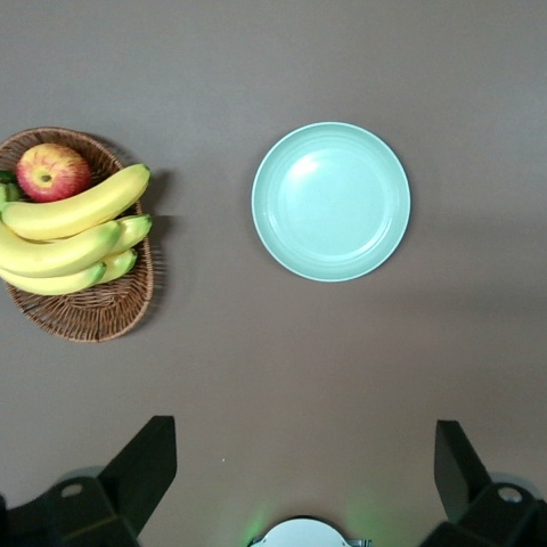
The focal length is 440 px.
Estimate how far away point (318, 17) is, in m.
0.526
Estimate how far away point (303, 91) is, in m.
0.546
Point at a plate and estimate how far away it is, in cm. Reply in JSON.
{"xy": [332, 202], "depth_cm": 57.3}
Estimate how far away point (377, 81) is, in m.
0.542
